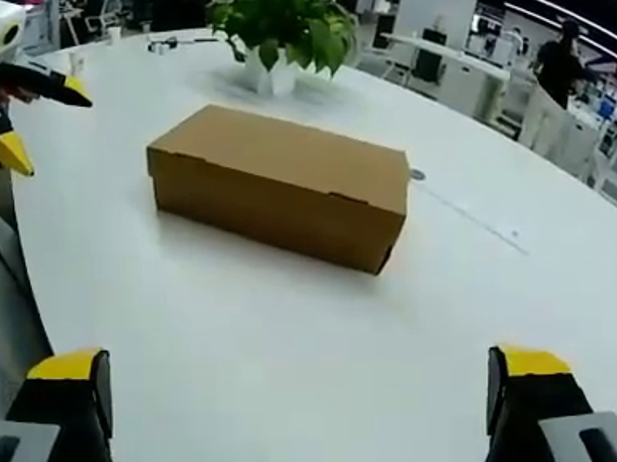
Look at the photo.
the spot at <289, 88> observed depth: 83.1 centimeters
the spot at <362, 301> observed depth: 34.9 centimeters
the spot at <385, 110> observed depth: 84.8 centimeters
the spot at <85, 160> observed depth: 46.2 centimeters
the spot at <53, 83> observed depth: 27.6 centimeters
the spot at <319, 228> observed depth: 35.8 centimeters
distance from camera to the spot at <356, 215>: 33.5 centimeters
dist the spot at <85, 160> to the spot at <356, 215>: 44.9 centimeters
